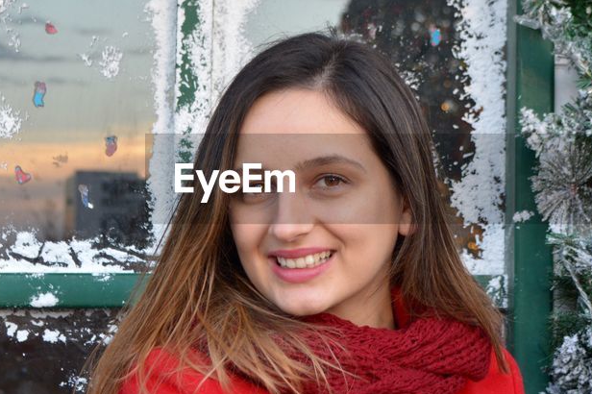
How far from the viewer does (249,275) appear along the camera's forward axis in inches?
57.3

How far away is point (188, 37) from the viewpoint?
2052 mm

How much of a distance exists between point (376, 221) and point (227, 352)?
0.31 meters

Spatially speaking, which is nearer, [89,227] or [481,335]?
[481,335]

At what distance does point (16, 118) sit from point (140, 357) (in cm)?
94

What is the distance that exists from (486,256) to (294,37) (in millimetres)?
787

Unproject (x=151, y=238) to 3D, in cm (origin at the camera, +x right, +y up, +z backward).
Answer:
(-32, -9, -211)

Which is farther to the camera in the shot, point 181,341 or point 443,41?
point 443,41

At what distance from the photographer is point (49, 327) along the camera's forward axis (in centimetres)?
208

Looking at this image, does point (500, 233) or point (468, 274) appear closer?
point (468, 274)

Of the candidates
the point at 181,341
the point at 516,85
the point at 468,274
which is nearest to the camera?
the point at 181,341

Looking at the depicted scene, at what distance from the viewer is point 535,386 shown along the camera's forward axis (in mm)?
1950

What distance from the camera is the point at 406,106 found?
1530 mm

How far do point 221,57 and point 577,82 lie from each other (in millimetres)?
771

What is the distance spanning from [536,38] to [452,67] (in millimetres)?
206

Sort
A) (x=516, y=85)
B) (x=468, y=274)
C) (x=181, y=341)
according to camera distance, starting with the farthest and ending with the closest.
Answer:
(x=516, y=85)
(x=468, y=274)
(x=181, y=341)

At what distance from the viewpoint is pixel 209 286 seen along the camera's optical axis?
147cm

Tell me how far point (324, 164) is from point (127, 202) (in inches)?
32.6

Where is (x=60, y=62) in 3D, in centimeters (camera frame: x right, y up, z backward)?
(-53, 30, -212)

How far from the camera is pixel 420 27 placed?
2076mm

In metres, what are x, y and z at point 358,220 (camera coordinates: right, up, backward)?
(0.10, -0.04, -1.43)

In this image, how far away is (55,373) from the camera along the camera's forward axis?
2.08m

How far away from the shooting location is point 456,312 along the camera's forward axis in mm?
1582
